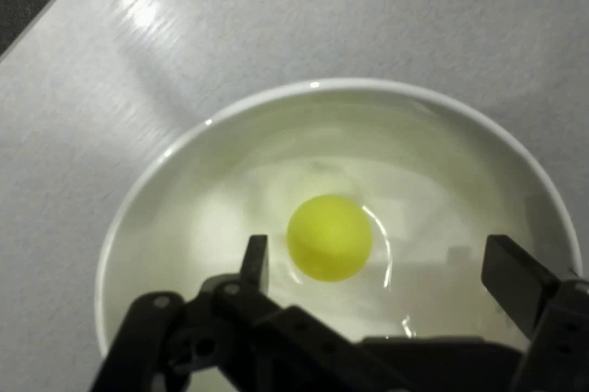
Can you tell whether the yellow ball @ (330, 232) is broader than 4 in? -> No
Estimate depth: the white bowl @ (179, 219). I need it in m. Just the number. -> 0.171
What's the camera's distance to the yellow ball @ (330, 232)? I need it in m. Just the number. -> 0.179
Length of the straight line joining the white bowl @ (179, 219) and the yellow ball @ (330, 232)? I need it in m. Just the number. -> 0.066
